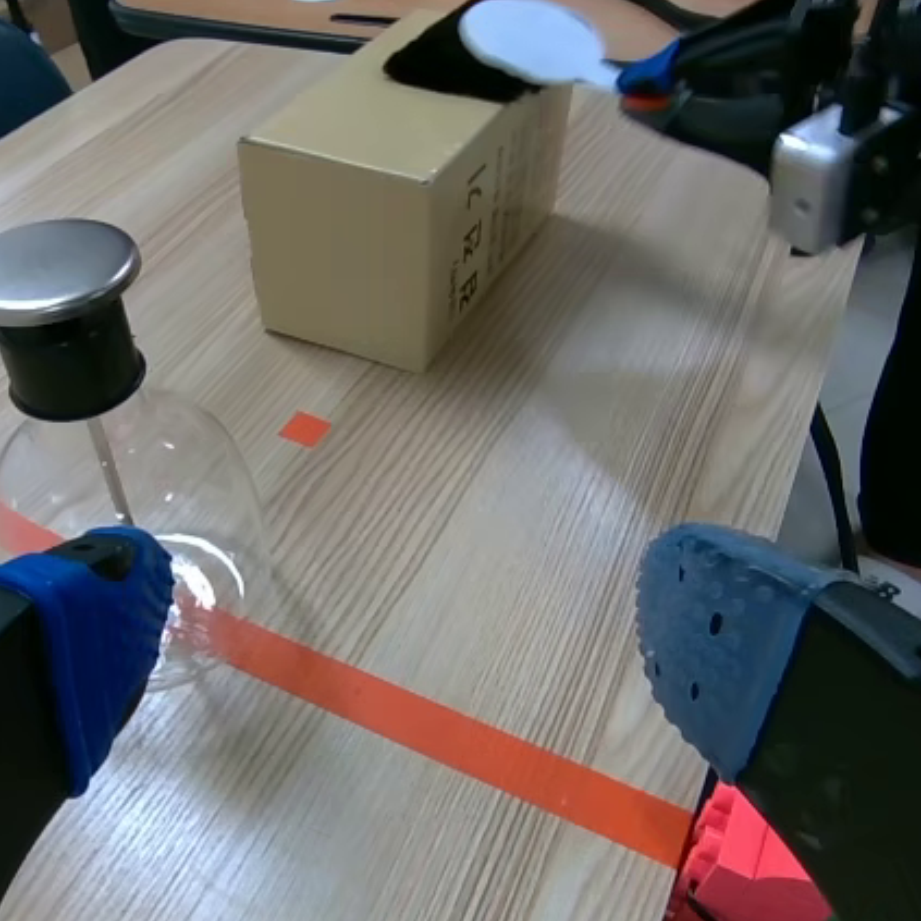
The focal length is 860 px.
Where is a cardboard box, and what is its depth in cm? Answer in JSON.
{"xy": [397, 197], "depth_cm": 36.3}
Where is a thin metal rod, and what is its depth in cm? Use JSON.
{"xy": [96, 425], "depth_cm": 24.8}
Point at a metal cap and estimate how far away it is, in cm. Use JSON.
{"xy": [42, 273], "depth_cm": 22.1}
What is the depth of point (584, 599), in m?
0.33
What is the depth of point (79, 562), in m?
0.11
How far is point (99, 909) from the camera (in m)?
0.26
